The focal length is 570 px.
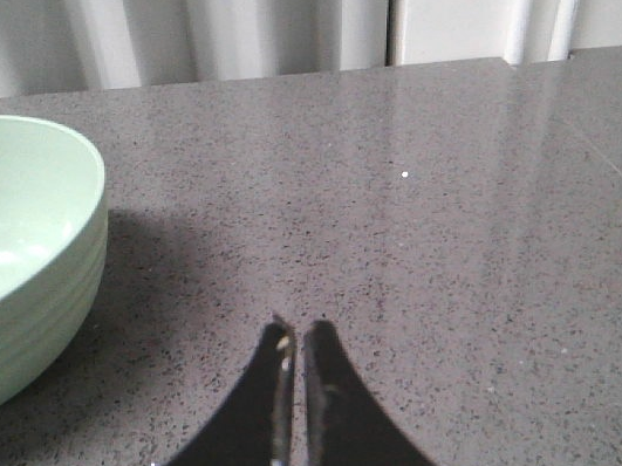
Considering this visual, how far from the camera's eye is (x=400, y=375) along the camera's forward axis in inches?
12.00

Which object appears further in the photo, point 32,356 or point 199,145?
point 199,145

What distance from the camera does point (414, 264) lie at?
0.37 metres

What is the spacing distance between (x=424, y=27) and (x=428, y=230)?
303 millimetres

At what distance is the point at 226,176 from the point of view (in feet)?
1.53

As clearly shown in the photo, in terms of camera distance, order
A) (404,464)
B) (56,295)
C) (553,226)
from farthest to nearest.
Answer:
(553,226) → (56,295) → (404,464)

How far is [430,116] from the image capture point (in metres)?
0.54

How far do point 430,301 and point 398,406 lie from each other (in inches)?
3.04

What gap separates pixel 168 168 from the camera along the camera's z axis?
1.583ft

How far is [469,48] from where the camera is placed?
627 millimetres

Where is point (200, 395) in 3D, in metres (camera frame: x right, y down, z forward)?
(-0.057, 0.083, 0.299)

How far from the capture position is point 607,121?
516 mm

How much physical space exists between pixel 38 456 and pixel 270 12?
0.47 metres

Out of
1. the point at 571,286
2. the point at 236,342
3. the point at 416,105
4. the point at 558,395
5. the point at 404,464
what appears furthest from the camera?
the point at 416,105

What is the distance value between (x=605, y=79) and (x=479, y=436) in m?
0.45

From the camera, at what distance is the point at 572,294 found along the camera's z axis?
0.35 metres

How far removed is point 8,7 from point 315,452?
621 millimetres

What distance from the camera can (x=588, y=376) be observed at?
0.30 metres

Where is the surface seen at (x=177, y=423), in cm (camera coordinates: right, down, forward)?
(-6.6, 9.3, 28.7)

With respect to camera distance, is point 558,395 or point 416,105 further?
point 416,105

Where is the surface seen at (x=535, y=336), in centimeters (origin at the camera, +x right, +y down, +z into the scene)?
(12.3, 5.6, 32.2)

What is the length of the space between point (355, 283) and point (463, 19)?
0.38 metres

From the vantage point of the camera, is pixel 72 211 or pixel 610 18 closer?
pixel 72 211
